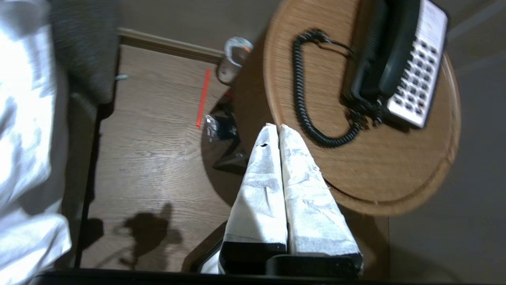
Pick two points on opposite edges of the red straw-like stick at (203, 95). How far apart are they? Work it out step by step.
Physical size ≈ 23.1 cm
Edge pixels: (197, 128), (209, 68)
Apparent size = √((209 - 197)² + (128 - 68)²) = 61 px
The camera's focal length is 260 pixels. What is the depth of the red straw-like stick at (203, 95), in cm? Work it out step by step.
Depth = focal length · physical size / apparent size = 260 · 23.1 / 61 = 98.5 cm
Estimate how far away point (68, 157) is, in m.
0.510
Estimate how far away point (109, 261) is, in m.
0.757
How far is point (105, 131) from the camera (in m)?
0.805
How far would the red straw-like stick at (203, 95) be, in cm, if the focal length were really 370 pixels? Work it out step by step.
Depth = focal length · physical size / apparent size = 370 · 23.1 / 61 = 140.1 cm
